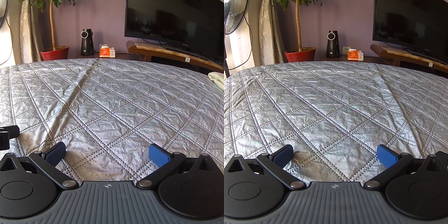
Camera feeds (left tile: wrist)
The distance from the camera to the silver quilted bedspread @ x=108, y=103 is 221 millimeters.
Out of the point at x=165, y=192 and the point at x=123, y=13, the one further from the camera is the point at x=123, y=13.
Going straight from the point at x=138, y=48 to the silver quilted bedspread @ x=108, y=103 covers 720 millimeters.
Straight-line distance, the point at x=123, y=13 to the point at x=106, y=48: 461 millimeters.
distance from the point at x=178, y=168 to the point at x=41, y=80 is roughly 349 millimeters
